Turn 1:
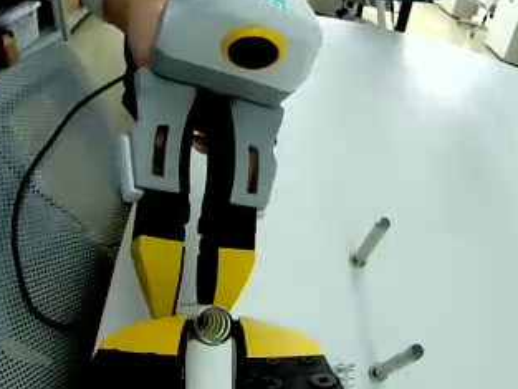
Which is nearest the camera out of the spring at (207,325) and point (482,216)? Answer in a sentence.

Looking at the spring at (207,325) and point (482,216), what sits nearer the lens is the spring at (207,325).

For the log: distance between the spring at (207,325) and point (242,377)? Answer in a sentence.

The 3D distance between the spring at (207,325) and point (242,377) comes to 0.035m.

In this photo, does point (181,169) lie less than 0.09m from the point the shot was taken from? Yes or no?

no

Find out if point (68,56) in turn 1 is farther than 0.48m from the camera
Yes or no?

no

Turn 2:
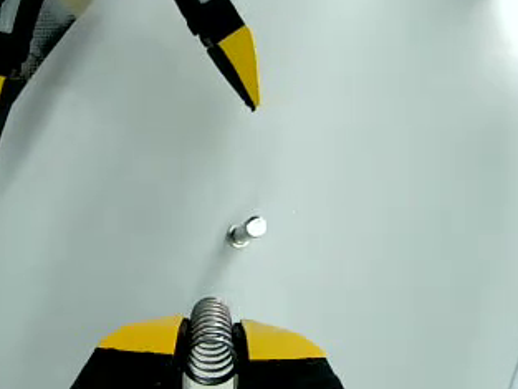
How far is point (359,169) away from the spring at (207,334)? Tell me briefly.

Between point (359,169) and the spring at (207,334), the distance is 0.215m.

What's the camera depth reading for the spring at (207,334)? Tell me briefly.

The spring at (207,334) is at a depth of 0.103m.

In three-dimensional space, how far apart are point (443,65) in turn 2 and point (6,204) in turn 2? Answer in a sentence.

The direct distance between point (443,65) in turn 2 and point (6,204) in turn 2 works out to 0.448m.

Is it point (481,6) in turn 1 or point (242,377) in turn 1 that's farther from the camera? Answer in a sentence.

Between point (481,6) in turn 1 and point (242,377) in turn 1, the more distant from the lens is point (481,6) in turn 1.

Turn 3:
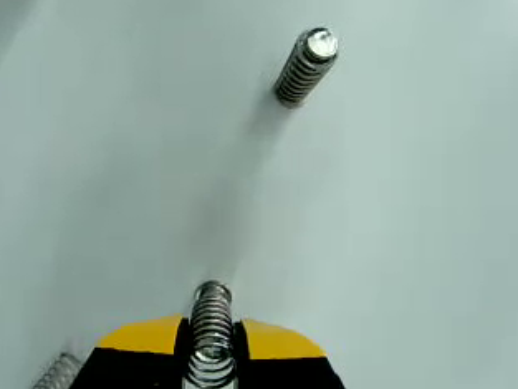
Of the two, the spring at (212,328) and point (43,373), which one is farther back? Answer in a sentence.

Ranking the spring at (212,328) and point (43,373) by depth, the farther comes out as point (43,373).

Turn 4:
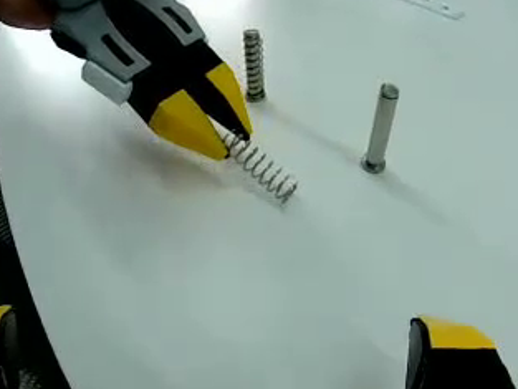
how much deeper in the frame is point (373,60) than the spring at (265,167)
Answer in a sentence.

From the viewpoint, point (373,60) is farther than the spring at (265,167) by approximately 0.111m.

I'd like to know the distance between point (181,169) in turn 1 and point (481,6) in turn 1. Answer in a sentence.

Measured point to point, point (181,169) in turn 1 and point (481,6) in turn 1 are 4.659m apart.

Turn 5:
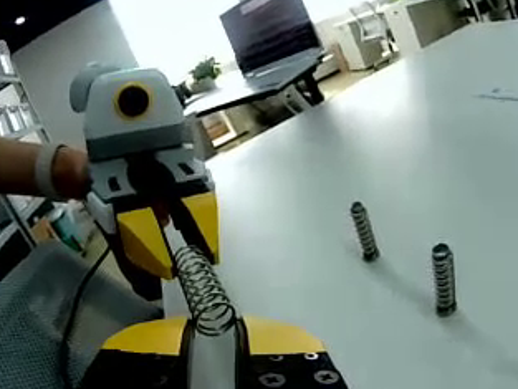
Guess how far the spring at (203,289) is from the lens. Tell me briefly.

The camera depth at the spring at (203,289) is 0.133m.

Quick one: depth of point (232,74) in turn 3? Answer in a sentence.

The camera sees point (232,74) in turn 3 at a depth of 0.164m.

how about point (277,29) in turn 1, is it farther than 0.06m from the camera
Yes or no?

yes

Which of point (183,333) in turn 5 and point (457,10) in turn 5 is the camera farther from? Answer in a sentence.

Measured from the camera, the farther of point (183,333) in turn 5 and point (457,10) in turn 5 is point (457,10) in turn 5.

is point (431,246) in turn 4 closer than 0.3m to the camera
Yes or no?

yes

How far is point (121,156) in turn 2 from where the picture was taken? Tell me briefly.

Point (121,156) in turn 2 appears at a camera distance of 0.241m.

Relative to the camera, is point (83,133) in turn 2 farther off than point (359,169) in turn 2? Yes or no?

no

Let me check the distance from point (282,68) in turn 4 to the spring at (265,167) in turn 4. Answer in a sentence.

The segment joining point (282,68) in turn 4 and the spring at (265,167) in turn 4 has a length of 0.144m.

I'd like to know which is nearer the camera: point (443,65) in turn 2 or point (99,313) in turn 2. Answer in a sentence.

Of point (443,65) in turn 2 and point (99,313) in turn 2, the shallower in depth is point (99,313) in turn 2.

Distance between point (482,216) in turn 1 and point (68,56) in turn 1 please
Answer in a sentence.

The direct distance between point (482,216) in turn 1 and point (68,56) in turn 1 works out to 0.484m.

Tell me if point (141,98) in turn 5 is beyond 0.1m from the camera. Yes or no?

yes

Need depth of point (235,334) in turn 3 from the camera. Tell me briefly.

Point (235,334) in turn 3 sits 0.105m from the camera.

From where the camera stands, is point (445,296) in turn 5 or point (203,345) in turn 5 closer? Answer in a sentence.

Of point (445,296) in turn 5 and point (203,345) in turn 5, the shallower in depth is point (445,296) in turn 5.

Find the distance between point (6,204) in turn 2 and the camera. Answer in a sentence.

The estimated depth of point (6,204) in turn 2 from the camera is 0.211m.

